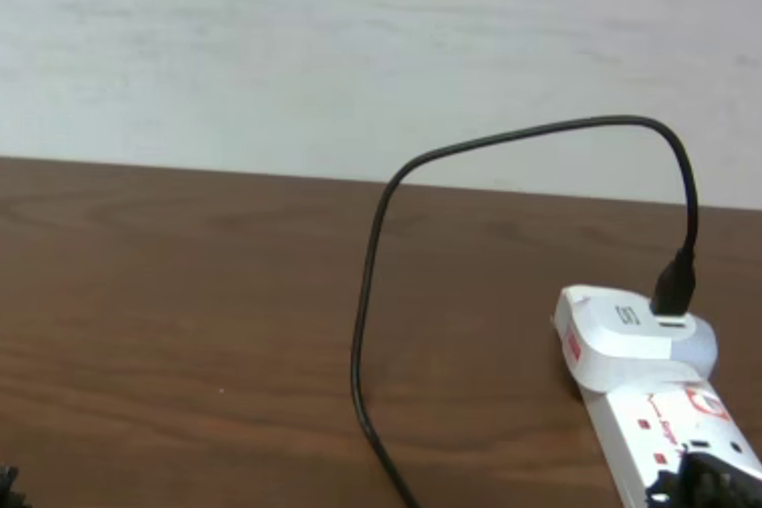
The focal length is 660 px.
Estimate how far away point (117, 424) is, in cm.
33.5
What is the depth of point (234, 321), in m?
0.415
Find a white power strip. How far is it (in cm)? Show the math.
Location: (640, 355)
Edge pixels: (603, 451), (725, 403)
Apparent size = √((725 - 603)² + (451 - 403)²) = 131 px
Physical size ≈ 6.3 cm
Distance from the camera = focal length · physical size / apparent size = 660 · 6.3 / 131 = 31.7 cm
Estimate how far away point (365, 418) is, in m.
0.341
